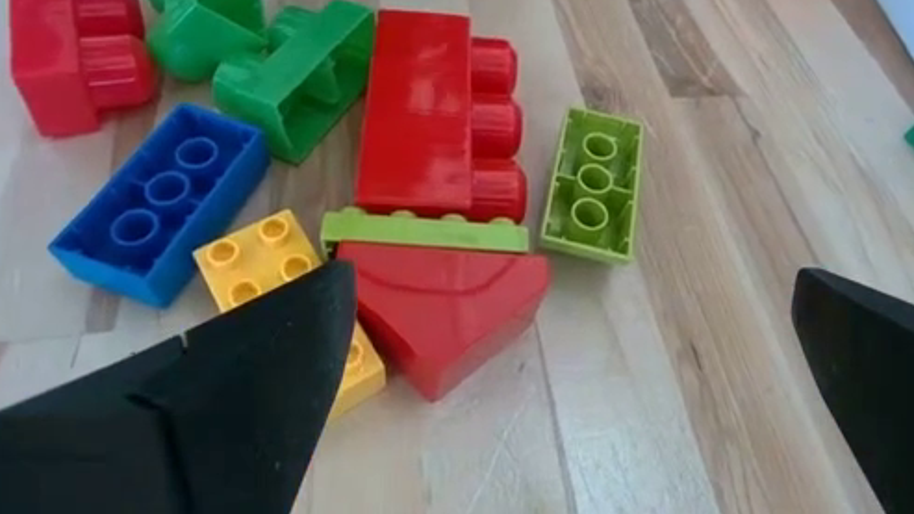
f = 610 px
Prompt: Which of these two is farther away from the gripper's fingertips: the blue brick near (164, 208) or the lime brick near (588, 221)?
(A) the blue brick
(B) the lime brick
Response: A

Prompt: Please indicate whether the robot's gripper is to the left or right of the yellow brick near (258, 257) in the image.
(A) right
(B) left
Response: A

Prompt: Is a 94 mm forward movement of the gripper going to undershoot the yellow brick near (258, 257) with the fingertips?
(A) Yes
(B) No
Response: B

